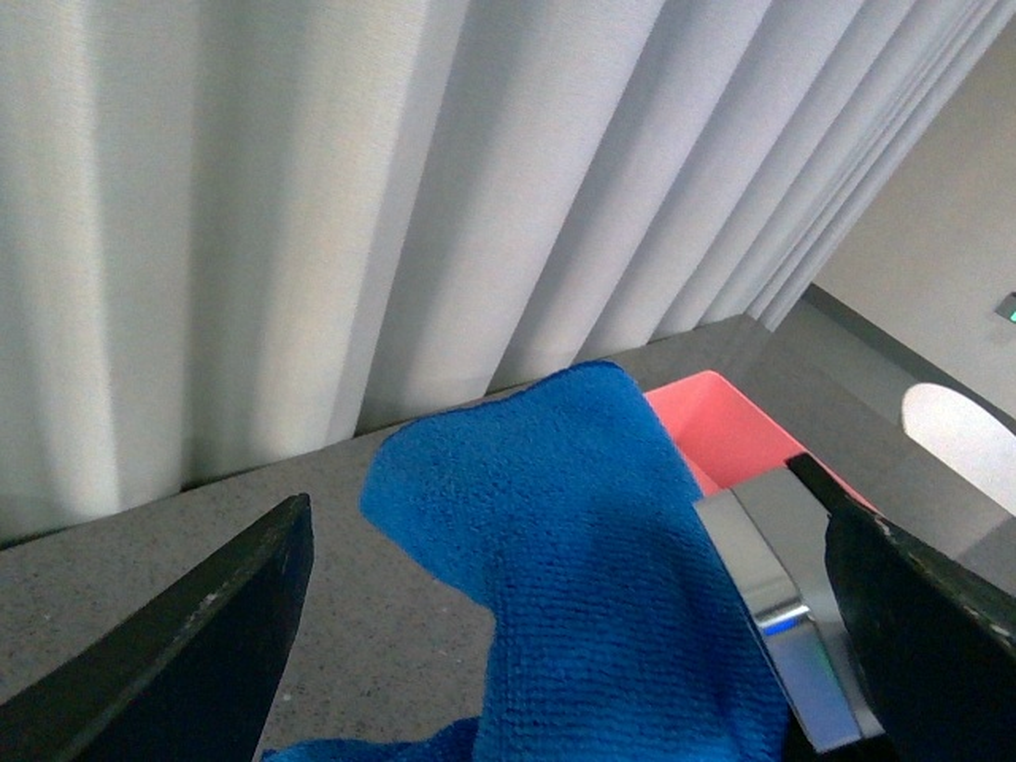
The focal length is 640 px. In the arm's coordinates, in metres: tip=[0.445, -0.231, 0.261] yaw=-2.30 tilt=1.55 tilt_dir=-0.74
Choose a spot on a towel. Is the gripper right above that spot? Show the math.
Towel: pixel (545, 499)
Spot straight below the gripper: (498, 667)
Error right in the image: about 0.010 m
Error up in the image: about 0.043 m
Image right, in the arm's axes = (cos(yaw), sin(yaw)) = (cos(-2.30), sin(-2.30)) = (-0.666, -0.746)
Image up, in the arm's axes = (-sin(yaw), cos(yaw)) = (0.746, -0.666)
Move = error right * image right + error up * image up = 0.010 * (-0.666, -0.746) + 0.043 * (0.746, -0.666) = (0.025, -0.036) m
Target = tip + move = (0.445, -0.231) + (0.025, -0.036) = (0.470, -0.267) m
Distance to move = sqrt(0.025^2 + (-0.036)^2) = 0.044 m
Lined up (within 0.02 m)? 0.044 >= 0.02, so no
